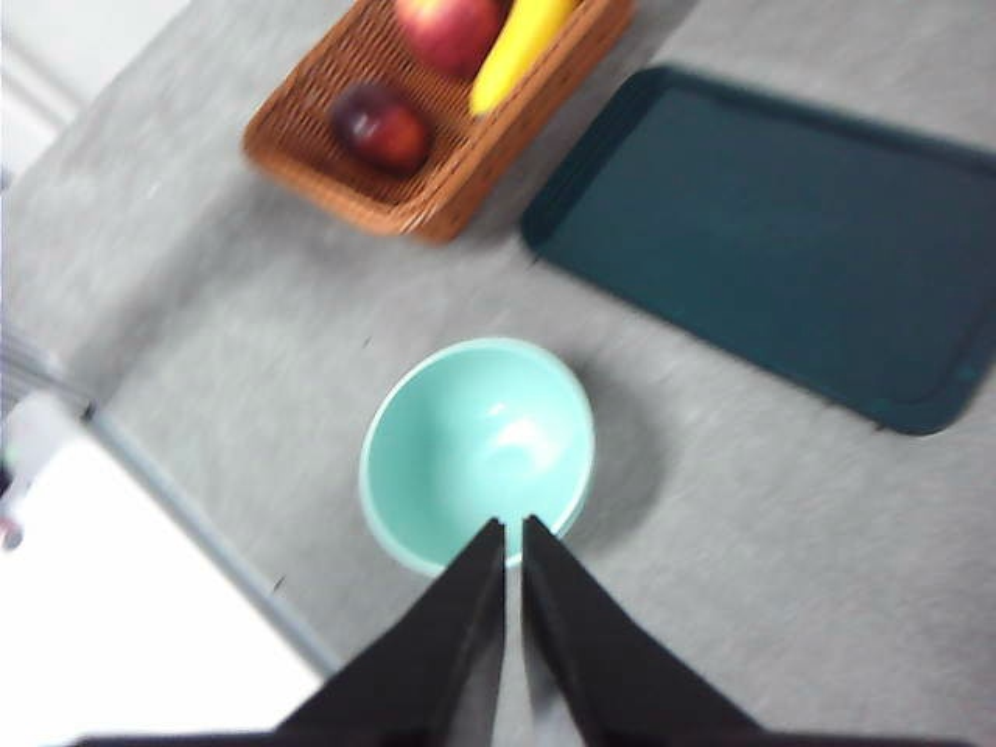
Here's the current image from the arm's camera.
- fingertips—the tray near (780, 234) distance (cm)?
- approx. 32.4cm
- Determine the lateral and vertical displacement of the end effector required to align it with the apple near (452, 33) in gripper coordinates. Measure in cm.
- left 4.0cm; up 11.4cm
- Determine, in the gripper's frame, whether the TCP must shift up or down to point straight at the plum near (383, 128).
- up
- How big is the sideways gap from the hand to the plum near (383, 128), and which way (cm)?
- left 8.6cm
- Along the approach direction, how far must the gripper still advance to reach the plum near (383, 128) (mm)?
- approx. 400mm
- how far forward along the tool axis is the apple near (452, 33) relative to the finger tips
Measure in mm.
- approx. 433mm
